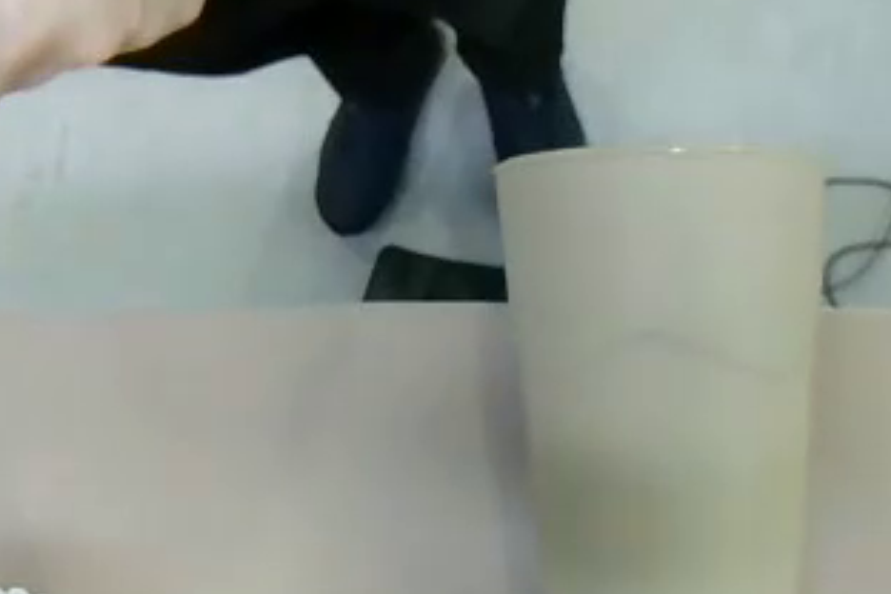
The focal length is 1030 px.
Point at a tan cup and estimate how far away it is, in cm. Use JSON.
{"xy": [663, 264], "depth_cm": 22.9}
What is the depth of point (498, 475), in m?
0.322
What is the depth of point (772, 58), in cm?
115.4
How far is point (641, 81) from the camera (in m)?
1.167
